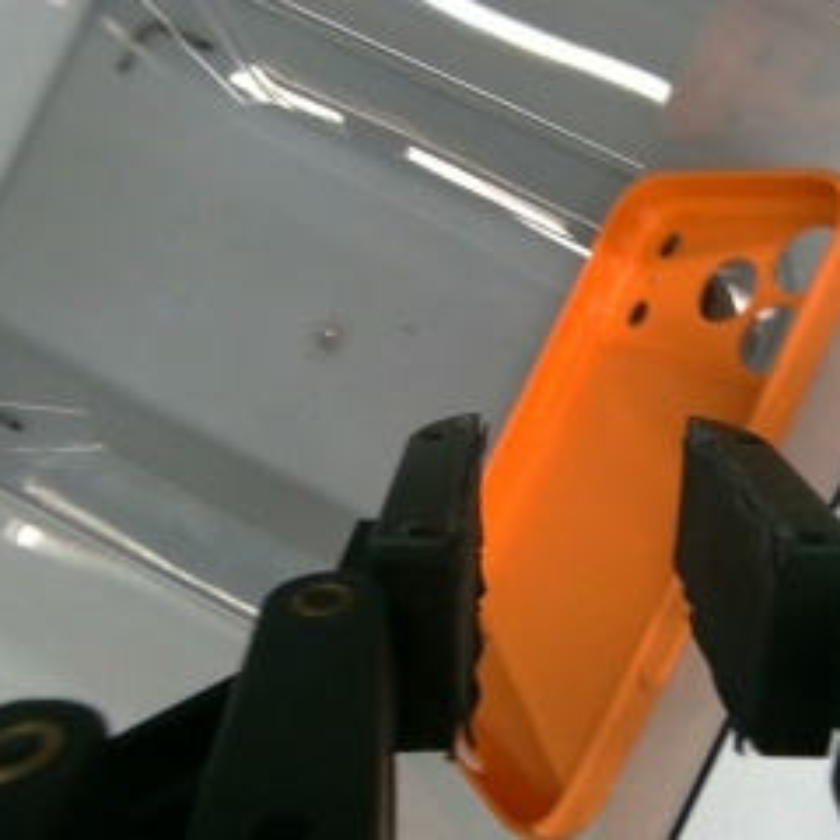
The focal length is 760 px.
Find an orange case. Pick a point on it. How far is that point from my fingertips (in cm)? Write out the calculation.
Where the fingertips would meet: at (566, 478), depth ≈ 11.2 cm
Orange case: at (638, 369), depth ≈ 19.2 cm
Ahead = object depth − fingertip depth = 19.2 − 11.2 = 8.0 cm
Right of the fingertips ≈ 2.5 cm
Down from the fingertips ≈ -2.2 cm
Distance = √(ahead² + right² + down²) = √(8.0² + 2.5² + (-2.2)²) = 8.7 cm
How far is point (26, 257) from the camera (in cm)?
22.4
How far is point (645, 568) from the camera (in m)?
0.168
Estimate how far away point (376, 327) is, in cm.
21.6
